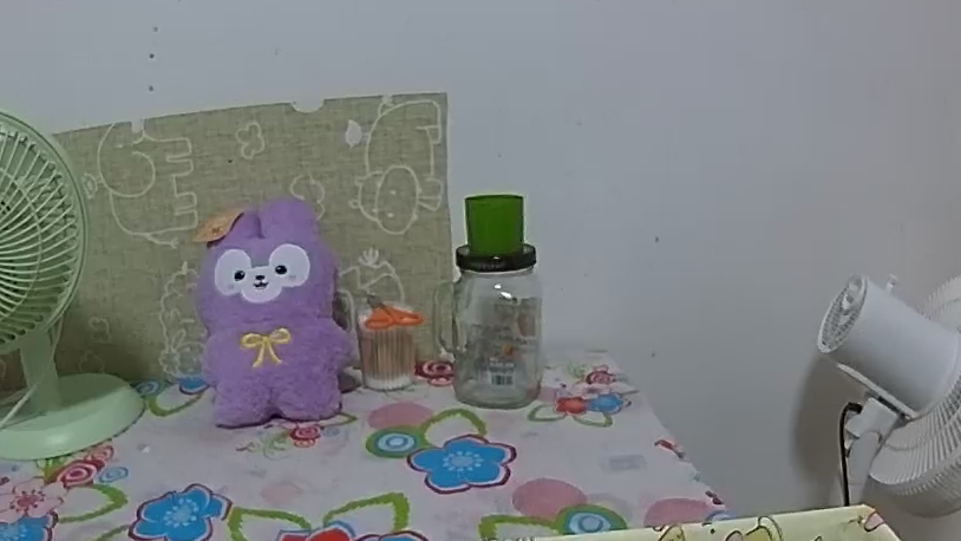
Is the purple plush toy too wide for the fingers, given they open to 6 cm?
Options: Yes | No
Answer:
Yes
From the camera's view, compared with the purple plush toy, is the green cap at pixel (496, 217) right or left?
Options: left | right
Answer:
right
